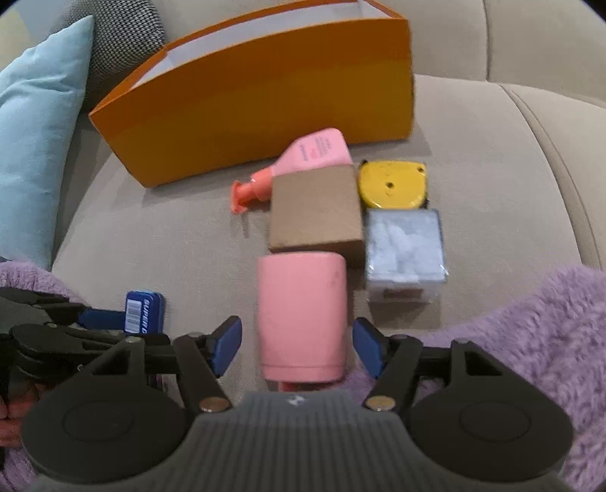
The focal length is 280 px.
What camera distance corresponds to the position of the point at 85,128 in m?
0.422

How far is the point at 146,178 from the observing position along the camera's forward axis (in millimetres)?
282

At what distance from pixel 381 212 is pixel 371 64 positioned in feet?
0.445

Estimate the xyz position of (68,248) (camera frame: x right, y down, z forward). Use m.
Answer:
(-0.330, -0.014, 0.319)

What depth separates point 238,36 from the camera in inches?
12.67

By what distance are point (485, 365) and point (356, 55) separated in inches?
8.92

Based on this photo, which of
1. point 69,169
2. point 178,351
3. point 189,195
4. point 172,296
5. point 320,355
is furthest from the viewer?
point 69,169

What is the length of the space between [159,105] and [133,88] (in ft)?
0.103

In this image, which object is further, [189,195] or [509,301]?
[189,195]

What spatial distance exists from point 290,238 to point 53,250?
425 millimetres

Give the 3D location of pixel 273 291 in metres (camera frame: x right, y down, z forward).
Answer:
(-0.011, 0.018, 0.151)

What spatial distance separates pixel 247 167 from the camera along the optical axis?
268 millimetres

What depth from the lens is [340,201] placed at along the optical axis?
0.167 metres

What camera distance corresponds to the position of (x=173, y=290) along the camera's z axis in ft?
0.728

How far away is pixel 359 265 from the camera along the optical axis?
183 mm

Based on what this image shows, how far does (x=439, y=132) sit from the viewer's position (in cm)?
23.1

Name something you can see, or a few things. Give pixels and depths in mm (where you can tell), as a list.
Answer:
- pink pump bottle (303,159)
- pink cup (300,318): 142 mm
- orange box (257,101): 218 mm
- light blue cushion (34,151)
- fluffy purple blanket (530,340)
- yellow tape measure (392,184)

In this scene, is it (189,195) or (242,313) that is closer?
(242,313)
